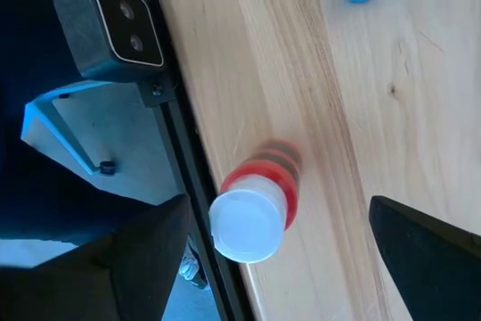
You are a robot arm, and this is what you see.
Prompt: Could a small leftward step, from the camera's view, help line the gripper up with the black frame rail located at column 196, row 179?
Response: yes

Prompt: Using a heat-style depth colormap where near is light and far is dark, would the black frame rail located at column 196, row 179 or the red paint bottle located at column 253, row 209 be the lighter patch? Answer the black frame rail located at column 196, row 179 or the red paint bottle located at column 253, row 209.
Response: the red paint bottle

Prompt: If a depth image from this camera shows near things brighter, would the red paint bottle located at column 253, row 209 appear darker than the black frame rail located at column 196, row 179?
Response: no

